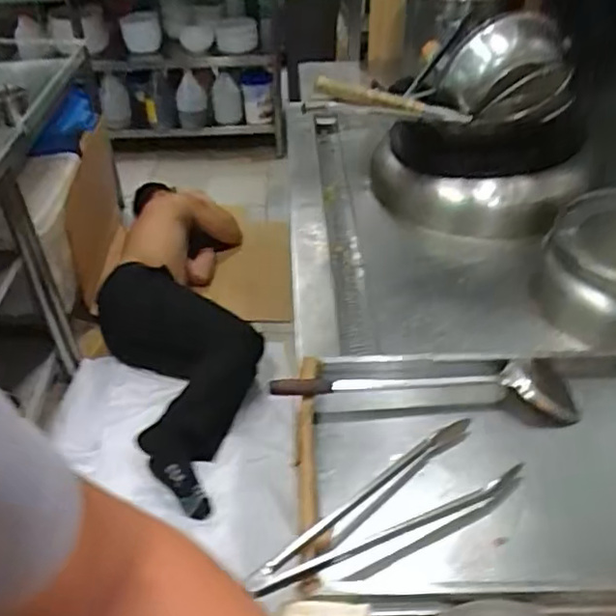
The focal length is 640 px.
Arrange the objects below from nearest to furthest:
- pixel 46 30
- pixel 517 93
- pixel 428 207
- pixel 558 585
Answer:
pixel 558 585
pixel 517 93
pixel 428 207
pixel 46 30

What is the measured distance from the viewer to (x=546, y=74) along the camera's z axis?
4.358ft

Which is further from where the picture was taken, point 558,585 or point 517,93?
point 517,93

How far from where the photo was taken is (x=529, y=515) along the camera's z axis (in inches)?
31.94

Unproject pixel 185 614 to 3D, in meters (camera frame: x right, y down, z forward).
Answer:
(-0.074, 0.186, 0.379)

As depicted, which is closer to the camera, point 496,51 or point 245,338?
point 496,51

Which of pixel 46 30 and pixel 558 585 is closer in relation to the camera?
pixel 558 585

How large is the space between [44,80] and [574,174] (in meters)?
1.569

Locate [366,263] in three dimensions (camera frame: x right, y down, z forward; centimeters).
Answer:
(13.0, -9.9, 141.8)

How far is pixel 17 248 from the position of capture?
176.3 centimetres

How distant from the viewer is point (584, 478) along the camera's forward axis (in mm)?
858

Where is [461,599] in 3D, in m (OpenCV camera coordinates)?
(0.173, 0.329, 0.712)

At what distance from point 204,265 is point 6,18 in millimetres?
1174

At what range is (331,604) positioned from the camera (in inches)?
27.67

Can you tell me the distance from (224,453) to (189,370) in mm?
388

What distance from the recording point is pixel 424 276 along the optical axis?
1383 millimetres

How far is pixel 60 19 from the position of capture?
2.126 m

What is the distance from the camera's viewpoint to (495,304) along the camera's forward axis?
1310mm

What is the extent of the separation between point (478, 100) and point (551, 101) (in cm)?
16.0

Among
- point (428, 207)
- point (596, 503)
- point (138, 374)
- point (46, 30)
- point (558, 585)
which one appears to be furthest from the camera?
point (46, 30)

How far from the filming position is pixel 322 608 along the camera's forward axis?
0.700 m

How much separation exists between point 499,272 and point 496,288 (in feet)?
0.135

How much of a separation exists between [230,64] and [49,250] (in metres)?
1.206
